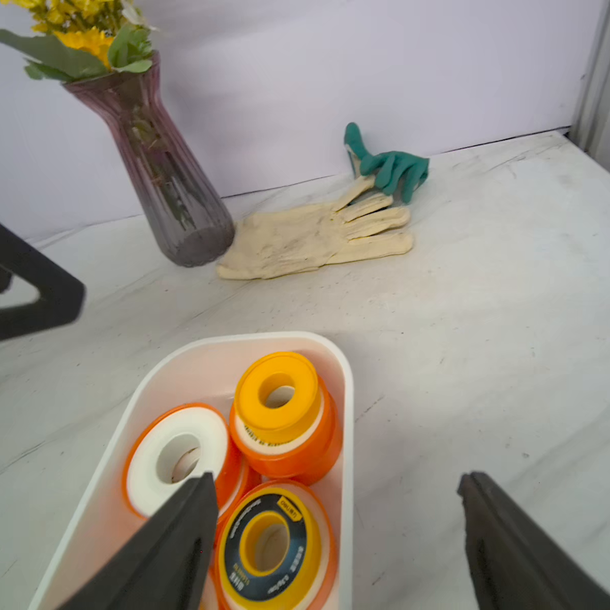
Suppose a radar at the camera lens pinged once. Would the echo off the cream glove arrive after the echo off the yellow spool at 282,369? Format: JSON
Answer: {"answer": "yes"}
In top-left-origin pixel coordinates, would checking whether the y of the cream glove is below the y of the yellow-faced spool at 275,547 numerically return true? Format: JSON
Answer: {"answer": "yes"}
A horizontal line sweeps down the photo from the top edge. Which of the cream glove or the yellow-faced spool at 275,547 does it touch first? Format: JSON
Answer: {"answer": "the cream glove"}
